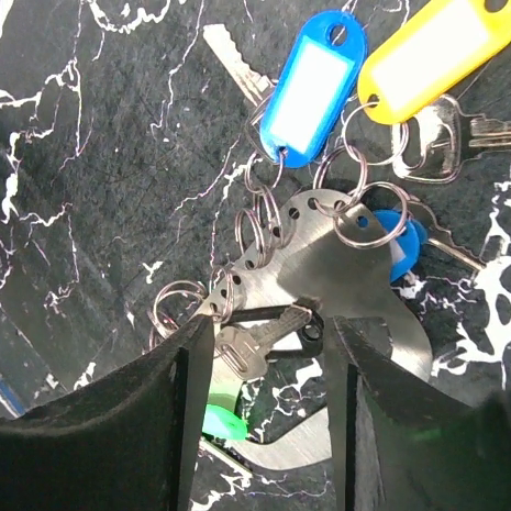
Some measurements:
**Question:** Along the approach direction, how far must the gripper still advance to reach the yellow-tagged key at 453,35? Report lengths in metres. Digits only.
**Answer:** 0.042

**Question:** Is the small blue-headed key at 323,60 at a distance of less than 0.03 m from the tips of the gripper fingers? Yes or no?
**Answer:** no

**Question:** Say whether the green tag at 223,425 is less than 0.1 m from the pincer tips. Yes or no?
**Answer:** yes

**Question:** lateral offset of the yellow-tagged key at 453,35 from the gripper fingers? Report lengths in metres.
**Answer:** 0.050 to the right

